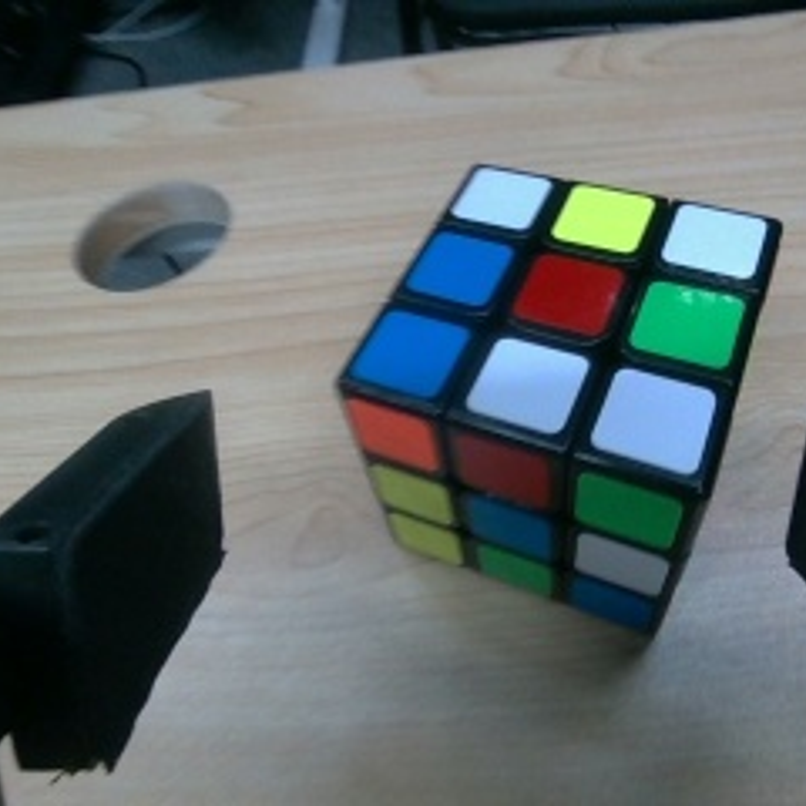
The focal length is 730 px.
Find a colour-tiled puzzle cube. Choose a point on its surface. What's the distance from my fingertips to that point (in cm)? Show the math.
Where the fingertips would meet: at (489, 445), depth ≈ 11.2 cm
Colour-tiled puzzle cube: at (539, 381), depth ≈ 10.7 cm
Forward = object depth - fingertip depth = 10.7 - 11.2 = -0.5 cm
Right of the fingertips ≈ 0.7 cm
Down from the fingertips ≈ -1.0 cm
Straight-line distance = √(forward² + right² + down²) = √((-0.5)² + 0.7² + (-1.0)²) = 1.3 cm
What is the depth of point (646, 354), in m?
0.11
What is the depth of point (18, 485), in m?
0.18
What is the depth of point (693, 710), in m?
0.13
